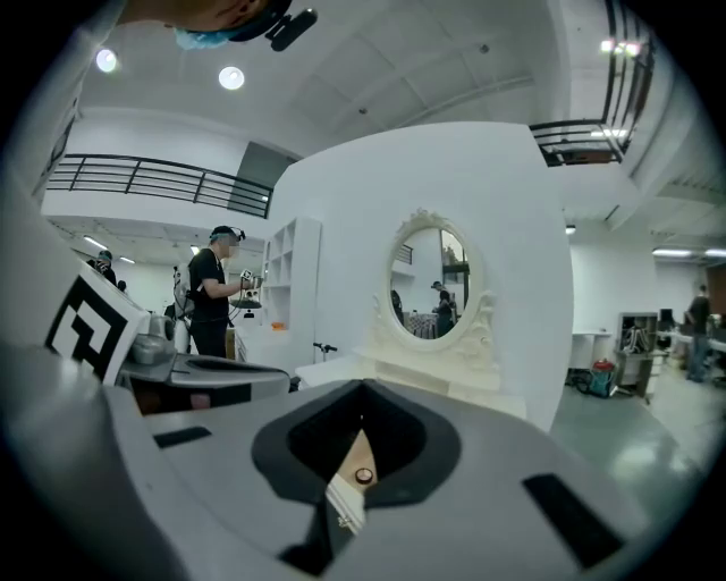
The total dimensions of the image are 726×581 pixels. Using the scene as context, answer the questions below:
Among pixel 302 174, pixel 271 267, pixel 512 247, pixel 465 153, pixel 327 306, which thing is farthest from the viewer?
pixel 302 174

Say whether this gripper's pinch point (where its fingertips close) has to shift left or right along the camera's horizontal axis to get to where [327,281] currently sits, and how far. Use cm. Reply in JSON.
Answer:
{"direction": "left", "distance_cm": 30.4}

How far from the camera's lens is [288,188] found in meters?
2.456

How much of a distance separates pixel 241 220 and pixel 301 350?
2980 millimetres

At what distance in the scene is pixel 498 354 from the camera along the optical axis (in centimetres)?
56.6

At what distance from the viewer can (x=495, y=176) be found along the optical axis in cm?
59.4

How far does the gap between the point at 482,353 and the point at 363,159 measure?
1.604 m

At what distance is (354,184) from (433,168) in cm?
70.0

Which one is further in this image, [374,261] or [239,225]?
[239,225]

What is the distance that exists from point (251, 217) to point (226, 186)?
990 mm

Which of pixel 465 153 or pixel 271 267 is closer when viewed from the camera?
pixel 465 153

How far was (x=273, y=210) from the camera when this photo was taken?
113.60 inches

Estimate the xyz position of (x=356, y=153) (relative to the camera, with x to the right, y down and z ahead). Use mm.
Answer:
(-70, -1284, 1312)

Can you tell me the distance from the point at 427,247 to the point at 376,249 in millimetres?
338

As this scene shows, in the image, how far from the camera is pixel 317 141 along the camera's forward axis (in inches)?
147.61

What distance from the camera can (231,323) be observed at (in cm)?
210.4

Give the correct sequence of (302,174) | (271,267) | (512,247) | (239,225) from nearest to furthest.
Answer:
(512,247), (271,267), (302,174), (239,225)

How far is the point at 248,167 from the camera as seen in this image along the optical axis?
2.985 metres

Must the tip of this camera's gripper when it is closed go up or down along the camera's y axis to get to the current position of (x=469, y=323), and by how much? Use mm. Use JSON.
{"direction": "down", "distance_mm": 76}

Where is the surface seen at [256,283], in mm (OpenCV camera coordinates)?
(-1011, -97, 1451)

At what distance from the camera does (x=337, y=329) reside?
1.277 metres

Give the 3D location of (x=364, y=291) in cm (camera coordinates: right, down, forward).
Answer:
(0.2, -1.5, 110.6)

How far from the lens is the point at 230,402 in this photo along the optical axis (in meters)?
0.089

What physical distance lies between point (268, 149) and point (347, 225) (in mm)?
4331

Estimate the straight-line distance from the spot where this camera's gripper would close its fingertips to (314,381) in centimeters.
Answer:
74.2

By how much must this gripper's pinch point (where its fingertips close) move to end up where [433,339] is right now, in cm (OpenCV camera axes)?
(34.1, 17.1, 66.8)

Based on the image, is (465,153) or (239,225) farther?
(239,225)
